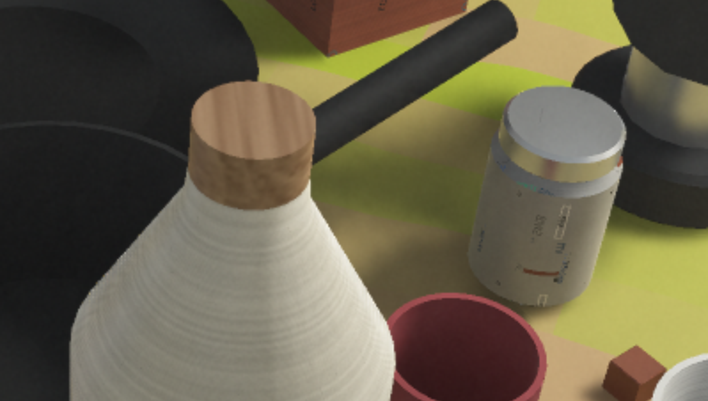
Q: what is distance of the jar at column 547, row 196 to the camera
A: 76.3 centimetres
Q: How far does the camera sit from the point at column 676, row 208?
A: 85.9 centimetres
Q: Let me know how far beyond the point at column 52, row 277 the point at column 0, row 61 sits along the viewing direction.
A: 12.2 centimetres
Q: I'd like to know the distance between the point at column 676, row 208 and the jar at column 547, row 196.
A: 12.2 centimetres
